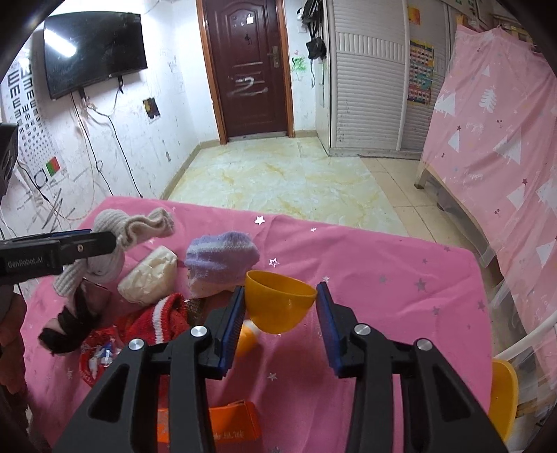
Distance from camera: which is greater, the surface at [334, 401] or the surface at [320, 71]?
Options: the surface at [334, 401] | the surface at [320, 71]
the surface at [320, 71]
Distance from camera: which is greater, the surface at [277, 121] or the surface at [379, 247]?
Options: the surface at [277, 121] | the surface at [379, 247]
the surface at [277, 121]
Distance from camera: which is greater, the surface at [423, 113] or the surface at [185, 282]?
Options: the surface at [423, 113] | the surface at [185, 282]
the surface at [423, 113]
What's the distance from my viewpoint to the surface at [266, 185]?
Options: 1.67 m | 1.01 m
1.67 m
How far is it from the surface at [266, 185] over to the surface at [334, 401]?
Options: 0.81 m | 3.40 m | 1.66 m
1.66 m
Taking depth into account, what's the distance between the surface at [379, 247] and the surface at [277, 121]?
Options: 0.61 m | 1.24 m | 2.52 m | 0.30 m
2.52 m
